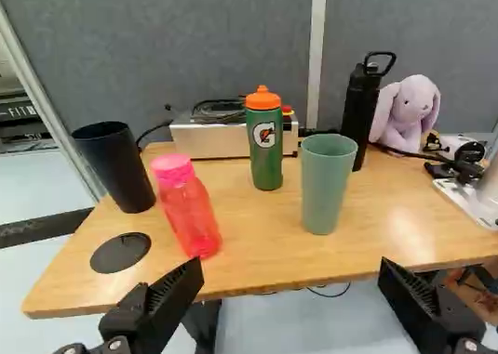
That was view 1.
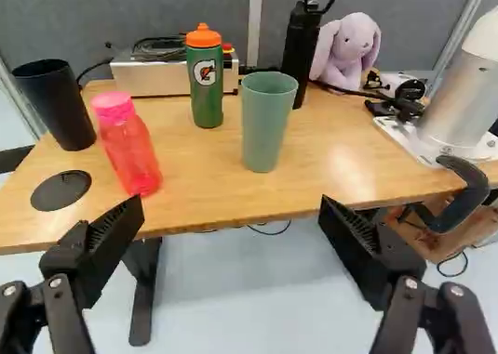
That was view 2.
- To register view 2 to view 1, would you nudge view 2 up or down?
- down
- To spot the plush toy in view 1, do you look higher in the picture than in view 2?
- no
